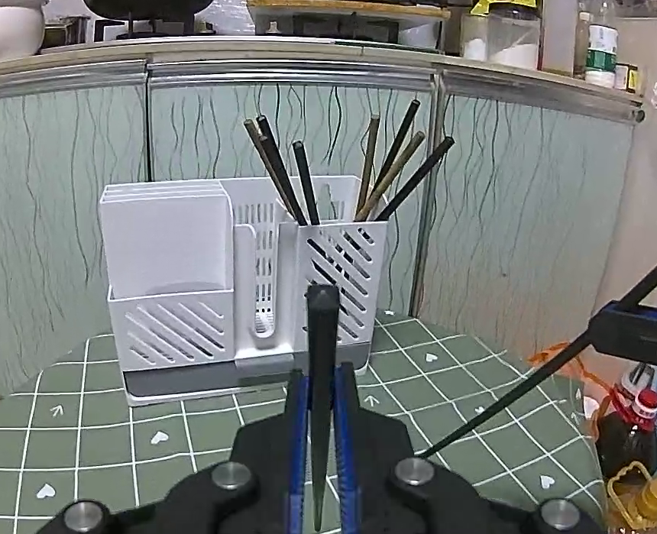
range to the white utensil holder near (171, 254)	36.7 centimetres
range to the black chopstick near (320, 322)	9.9 centimetres
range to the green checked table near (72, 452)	32.5 centimetres
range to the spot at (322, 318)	9.9 centimetres
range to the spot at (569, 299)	88.8 centimetres
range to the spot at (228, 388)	41.8 centimetres
